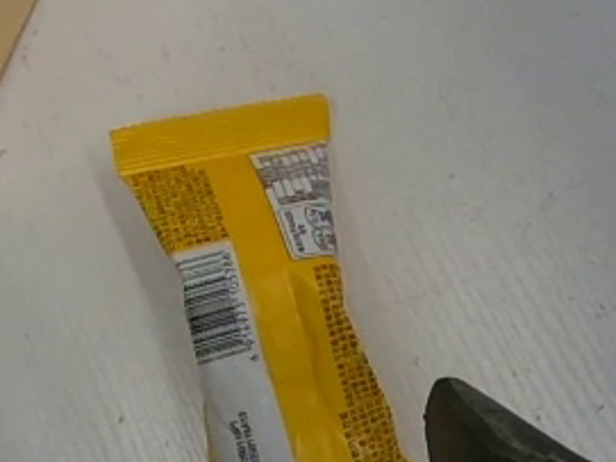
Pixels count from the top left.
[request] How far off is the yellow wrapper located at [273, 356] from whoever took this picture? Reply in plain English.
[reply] The range from the camera to the yellow wrapper located at [273, 356] is 23.8 cm.
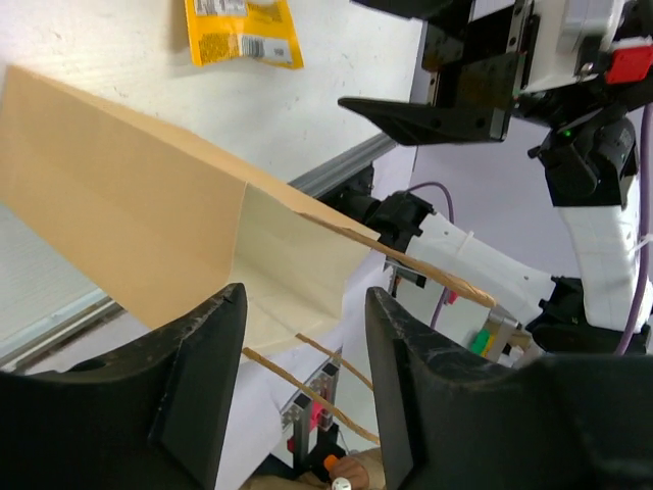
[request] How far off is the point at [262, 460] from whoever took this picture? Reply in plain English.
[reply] The range from the camera to the point at [262, 460] is 95.1 cm.
